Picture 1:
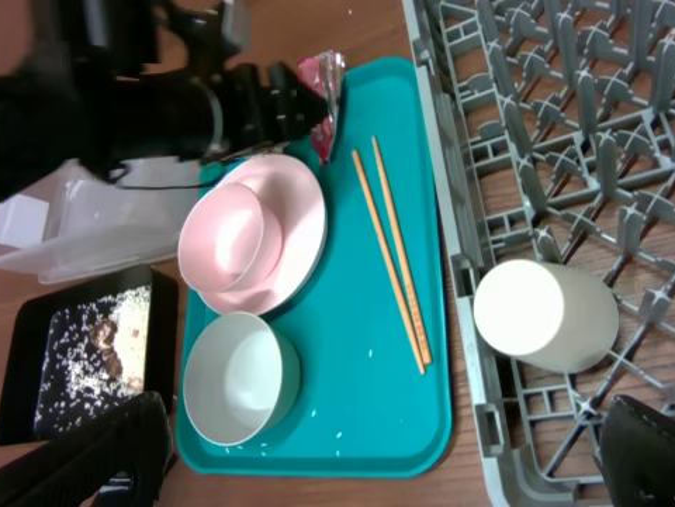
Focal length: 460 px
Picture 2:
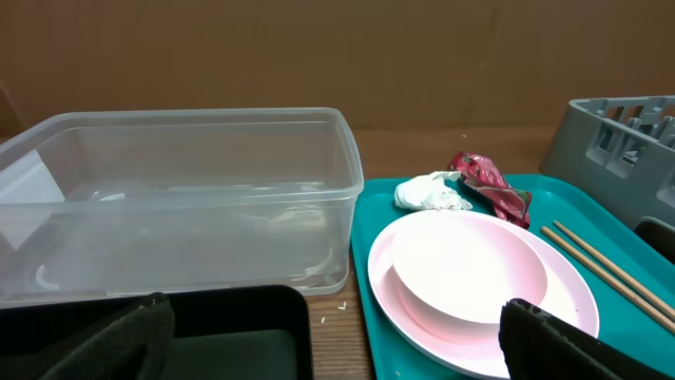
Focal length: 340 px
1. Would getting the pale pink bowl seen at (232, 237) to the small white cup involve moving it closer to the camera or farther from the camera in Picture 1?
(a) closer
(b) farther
(a) closer
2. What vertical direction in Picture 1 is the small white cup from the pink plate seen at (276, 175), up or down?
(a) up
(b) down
(b) down
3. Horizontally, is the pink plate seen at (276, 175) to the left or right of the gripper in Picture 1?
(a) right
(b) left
(b) left
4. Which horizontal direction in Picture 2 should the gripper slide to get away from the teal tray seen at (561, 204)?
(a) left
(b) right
(a) left
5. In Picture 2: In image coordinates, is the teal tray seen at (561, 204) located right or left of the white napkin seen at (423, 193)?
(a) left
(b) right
(b) right
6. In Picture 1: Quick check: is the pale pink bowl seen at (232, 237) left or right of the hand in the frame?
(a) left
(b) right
(a) left
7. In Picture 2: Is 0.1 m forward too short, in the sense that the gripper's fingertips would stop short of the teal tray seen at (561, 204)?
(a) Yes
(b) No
(a) Yes
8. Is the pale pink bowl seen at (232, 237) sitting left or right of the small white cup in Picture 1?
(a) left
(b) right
(a) left
